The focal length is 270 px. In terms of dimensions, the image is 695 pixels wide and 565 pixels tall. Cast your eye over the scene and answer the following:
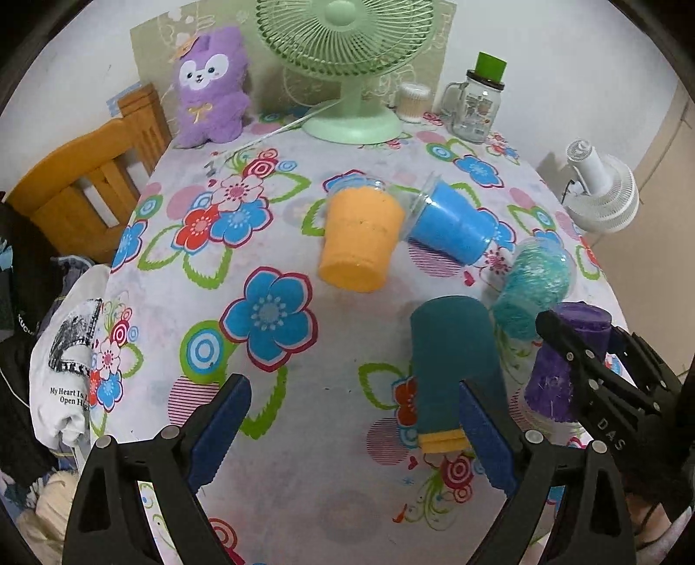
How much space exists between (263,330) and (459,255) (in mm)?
193

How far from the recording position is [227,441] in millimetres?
84

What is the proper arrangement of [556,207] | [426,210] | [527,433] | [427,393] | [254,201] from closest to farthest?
[527,433] < [427,393] < [426,210] < [254,201] < [556,207]

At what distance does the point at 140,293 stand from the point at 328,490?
0.264 m

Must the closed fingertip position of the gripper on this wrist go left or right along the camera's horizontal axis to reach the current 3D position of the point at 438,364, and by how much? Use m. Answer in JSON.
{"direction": "right", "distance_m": 0.058}

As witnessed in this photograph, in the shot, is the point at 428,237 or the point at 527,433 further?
the point at 428,237

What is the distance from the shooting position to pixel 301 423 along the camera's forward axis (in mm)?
184

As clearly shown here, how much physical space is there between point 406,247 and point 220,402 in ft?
0.749

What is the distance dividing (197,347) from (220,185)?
221 millimetres

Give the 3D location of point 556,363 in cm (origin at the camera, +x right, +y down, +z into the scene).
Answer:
(13.8, 4.0, 13.5)

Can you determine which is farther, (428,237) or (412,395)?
(428,237)

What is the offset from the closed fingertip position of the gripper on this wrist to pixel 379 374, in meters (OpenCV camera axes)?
(0.024, 0.022, 0.075)

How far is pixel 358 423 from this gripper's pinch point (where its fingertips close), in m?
0.080

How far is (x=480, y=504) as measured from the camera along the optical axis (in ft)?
0.505

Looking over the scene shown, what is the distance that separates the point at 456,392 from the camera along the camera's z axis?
150 mm

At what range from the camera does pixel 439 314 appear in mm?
181

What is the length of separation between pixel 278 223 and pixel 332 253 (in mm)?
108

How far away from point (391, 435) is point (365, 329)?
3.53 inches

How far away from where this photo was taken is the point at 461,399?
4.08 inches

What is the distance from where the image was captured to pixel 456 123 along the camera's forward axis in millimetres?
385

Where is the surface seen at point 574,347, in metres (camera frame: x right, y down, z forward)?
(0.131, 0.026, 0.114)

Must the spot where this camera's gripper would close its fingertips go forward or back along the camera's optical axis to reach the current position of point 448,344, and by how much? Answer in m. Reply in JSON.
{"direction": "forward", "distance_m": 0.038}

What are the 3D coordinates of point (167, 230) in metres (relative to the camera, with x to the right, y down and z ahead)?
(-0.224, -0.089, 0.263)

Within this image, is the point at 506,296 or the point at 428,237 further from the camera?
the point at 428,237

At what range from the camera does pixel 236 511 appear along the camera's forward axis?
14.4cm

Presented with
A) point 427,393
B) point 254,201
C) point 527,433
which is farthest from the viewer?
point 254,201

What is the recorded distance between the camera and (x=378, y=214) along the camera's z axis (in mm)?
202
